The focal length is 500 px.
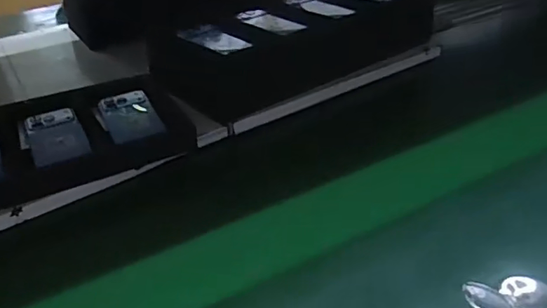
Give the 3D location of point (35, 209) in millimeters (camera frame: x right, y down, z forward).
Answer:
(-300, 70, 602)

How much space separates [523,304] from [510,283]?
0.015 meters

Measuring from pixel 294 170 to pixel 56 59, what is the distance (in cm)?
67.3

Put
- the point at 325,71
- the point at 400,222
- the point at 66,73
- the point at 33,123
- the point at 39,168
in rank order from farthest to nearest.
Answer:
the point at 66,73
the point at 325,71
the point at 33,123
the point at 39,168
the point at 400,222

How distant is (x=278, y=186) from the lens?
0.837 meters

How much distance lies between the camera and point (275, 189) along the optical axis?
837 millimetres

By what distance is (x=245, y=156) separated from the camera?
0.809 metres

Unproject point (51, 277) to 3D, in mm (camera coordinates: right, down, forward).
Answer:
(-312, 173, 674)

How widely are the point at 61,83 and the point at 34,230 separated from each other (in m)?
0.596

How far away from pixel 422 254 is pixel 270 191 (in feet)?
1.132

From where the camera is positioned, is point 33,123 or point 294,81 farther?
point 294,81

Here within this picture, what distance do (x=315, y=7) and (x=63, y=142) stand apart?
517mm

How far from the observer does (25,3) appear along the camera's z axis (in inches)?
86.23

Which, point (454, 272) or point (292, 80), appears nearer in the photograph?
point (454, 272)

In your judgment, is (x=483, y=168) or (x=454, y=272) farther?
(x=483, y=168)

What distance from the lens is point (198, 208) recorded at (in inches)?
31.18

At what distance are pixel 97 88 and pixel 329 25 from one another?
16.18 inches

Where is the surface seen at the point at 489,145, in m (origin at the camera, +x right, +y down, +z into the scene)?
(0.297, -0.012, 0.743)

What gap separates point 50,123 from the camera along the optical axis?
2.349ft

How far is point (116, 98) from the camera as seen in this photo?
77.5 cm

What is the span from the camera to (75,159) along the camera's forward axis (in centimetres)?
66.2

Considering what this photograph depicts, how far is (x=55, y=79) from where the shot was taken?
3.769 ft

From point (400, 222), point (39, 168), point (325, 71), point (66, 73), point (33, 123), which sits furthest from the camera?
point (66, 73)
